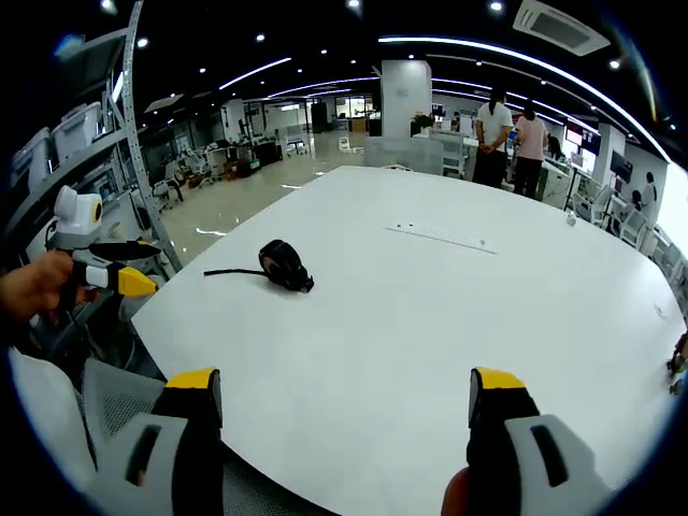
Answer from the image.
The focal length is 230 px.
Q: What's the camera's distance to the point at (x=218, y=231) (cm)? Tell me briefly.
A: Roughly 237 cm from the viewpoint.
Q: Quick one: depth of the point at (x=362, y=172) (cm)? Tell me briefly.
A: 102 cm, roughly.
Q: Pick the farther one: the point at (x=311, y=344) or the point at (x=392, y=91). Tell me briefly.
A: The point at (x=392, y=91) is deeper.
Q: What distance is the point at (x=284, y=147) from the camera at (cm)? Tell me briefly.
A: Depth: 496 cm.
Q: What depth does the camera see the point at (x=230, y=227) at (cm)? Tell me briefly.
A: It's roughly 242 cm from the lens.
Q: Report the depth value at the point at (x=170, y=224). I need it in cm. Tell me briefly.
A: Estimated at 280 cm.
